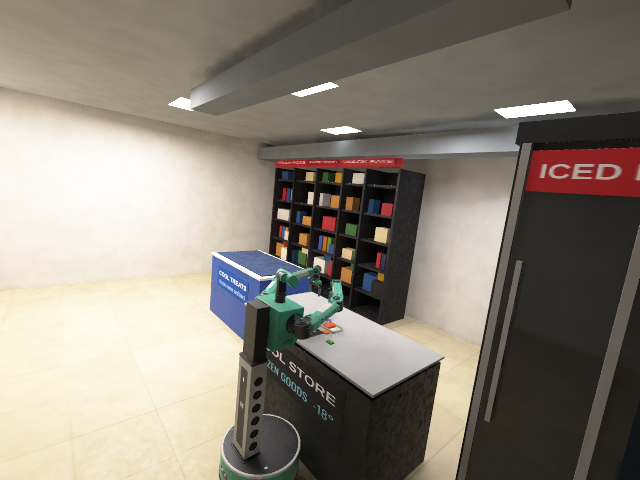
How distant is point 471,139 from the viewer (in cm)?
370.2

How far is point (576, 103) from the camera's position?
115.07 inches

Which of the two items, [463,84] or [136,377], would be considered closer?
[463,84]

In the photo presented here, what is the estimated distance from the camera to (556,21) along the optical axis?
173.6 cm

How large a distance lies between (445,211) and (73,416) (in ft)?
17.555

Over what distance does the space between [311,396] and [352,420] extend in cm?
41.3

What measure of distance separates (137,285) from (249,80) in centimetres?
514.7

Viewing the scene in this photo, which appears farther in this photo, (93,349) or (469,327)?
(469,327)

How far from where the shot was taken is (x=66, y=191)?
5.363 m

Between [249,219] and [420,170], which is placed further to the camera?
[249,219]

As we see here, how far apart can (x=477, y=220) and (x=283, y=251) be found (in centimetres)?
423.7

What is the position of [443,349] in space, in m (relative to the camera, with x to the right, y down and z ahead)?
(1.850, 1.640, 4.605)

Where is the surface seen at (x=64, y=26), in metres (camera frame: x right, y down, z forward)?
(-2.024, -1.691, 2.435)

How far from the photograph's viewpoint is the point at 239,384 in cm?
210.9

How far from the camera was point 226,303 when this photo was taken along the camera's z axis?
4.643m

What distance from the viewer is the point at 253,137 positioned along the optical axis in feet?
22.825

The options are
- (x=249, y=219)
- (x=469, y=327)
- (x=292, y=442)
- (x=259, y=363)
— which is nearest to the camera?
(x=259, y=363)

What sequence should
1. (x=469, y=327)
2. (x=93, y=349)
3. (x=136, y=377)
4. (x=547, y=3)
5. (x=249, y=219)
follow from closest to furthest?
(x=547, y=3) < (x=136, y=377) < (x=93, y=349) < (x=469, y=327) < (x=249, y=219)

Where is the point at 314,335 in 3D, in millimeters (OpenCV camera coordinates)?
(-45, 783, 2521)

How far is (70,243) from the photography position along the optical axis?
217.63 inches

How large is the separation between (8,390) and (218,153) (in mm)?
5320

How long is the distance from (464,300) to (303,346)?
11.867ft

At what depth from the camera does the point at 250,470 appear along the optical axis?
2018mm
